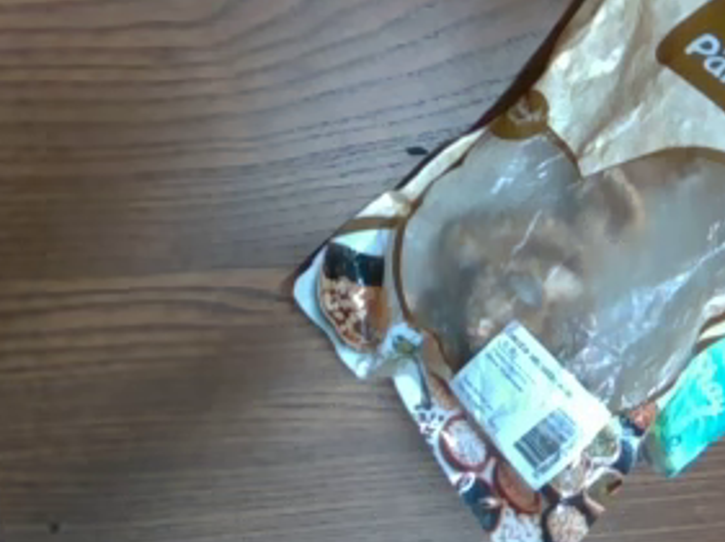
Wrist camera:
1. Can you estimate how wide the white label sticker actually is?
roughly 48 mm
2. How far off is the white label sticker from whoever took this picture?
That's 292 mm.
